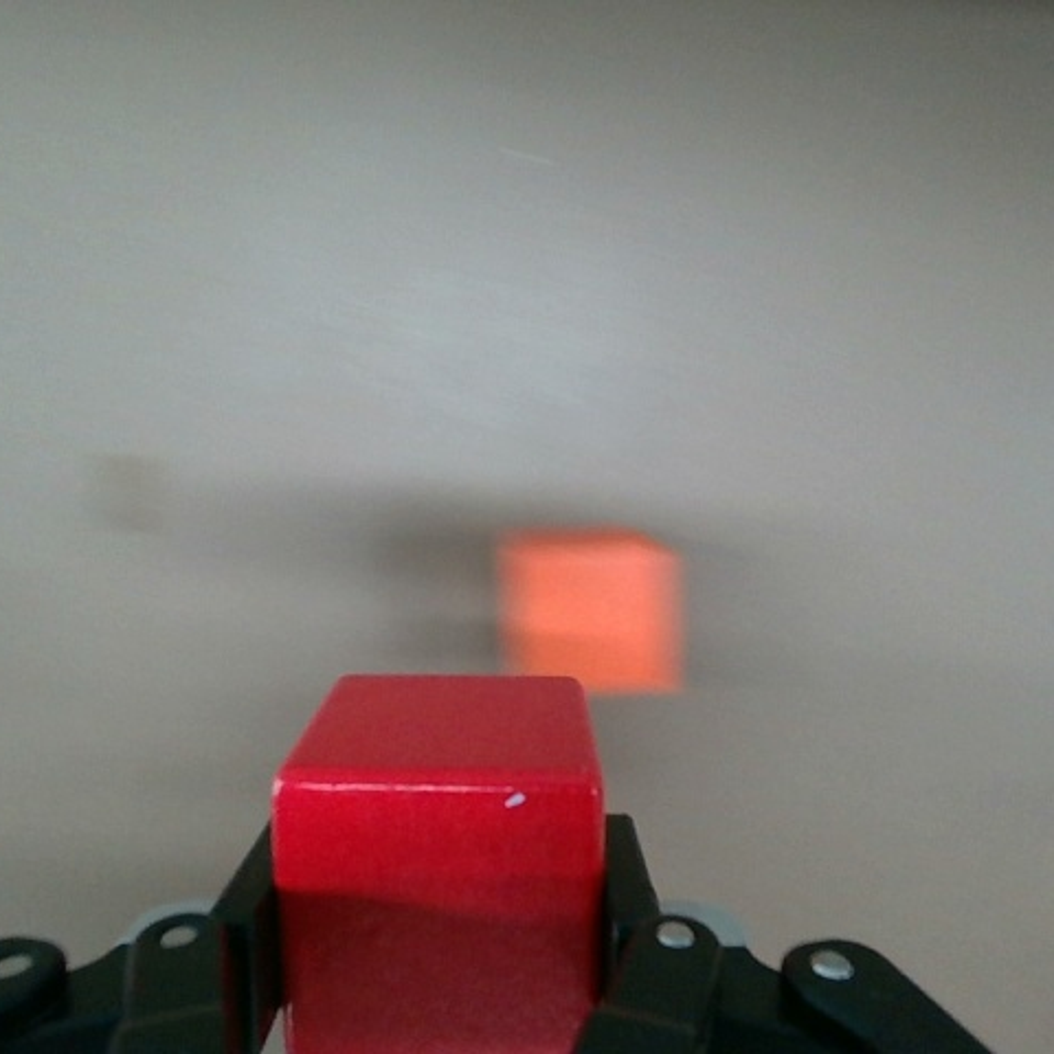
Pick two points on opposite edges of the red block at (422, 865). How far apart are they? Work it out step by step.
Actual size ≈ 5.1 cm
Edges: (275, 865), (602, 865)
Size in the image = 602 − 275 = 327 px
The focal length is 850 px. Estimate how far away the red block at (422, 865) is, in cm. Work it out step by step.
Distance from the camera = focal length × actual size ÷ size in the image = 850 × 5.1 ÷ 327 = 13.3 cm
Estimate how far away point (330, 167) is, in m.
0.310
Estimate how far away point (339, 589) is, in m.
0.332
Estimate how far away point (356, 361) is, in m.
0.320
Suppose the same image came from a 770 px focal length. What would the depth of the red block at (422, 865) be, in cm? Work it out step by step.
Distance from the camera = focal length × actual size ÷ size in the image = 770 × 5.1 ÷ 327 = 12.0 cm
